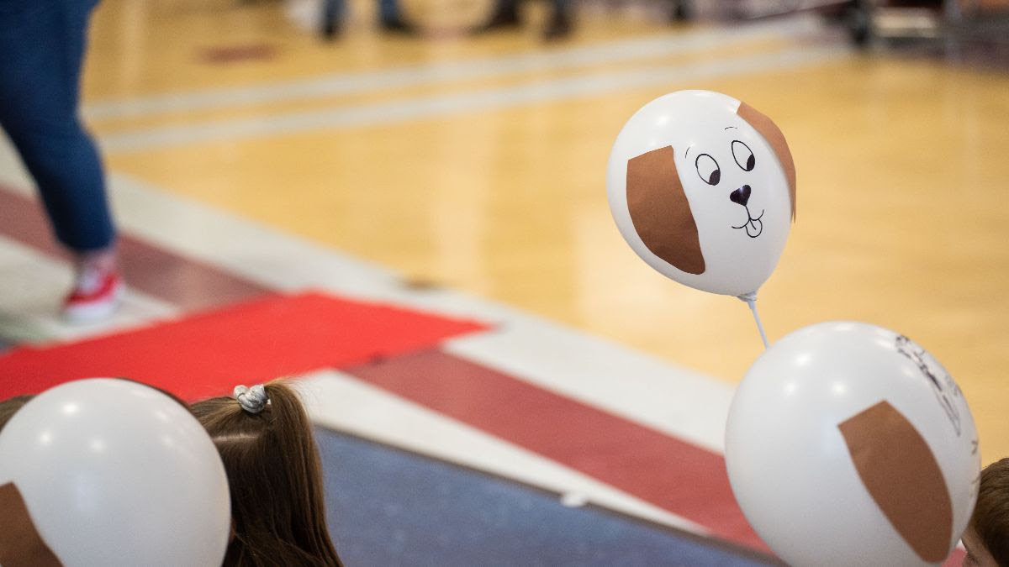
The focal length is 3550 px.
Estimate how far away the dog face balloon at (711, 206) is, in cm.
403.6
